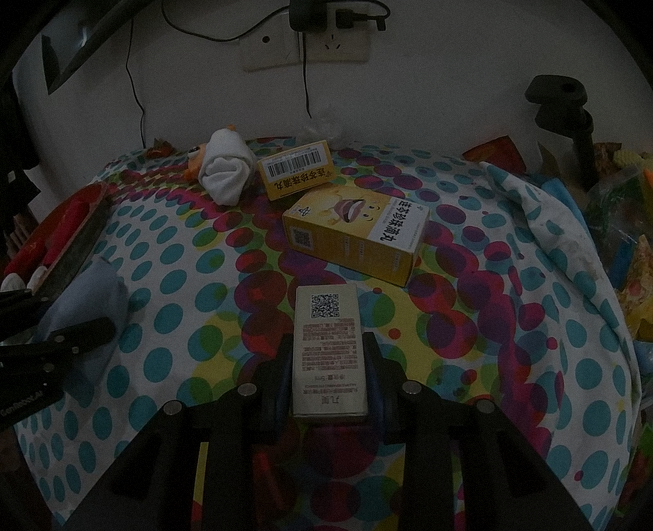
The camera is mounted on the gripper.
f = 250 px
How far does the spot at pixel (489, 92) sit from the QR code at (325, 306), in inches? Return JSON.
{"result_in": 12.7}
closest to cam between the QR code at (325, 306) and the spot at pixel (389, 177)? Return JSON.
{"result": "QR code at (325, 306)"}
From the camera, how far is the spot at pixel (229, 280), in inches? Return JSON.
{"result_in": 6.3}
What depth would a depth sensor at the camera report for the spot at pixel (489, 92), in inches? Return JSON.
{"result_in": 7.7}
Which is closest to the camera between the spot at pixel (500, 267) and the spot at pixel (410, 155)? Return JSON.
{"result": "spot at pixel (500, 267)"}
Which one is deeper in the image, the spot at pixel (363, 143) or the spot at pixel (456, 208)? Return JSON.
{"result": "spot at pixel (363, 143)"}
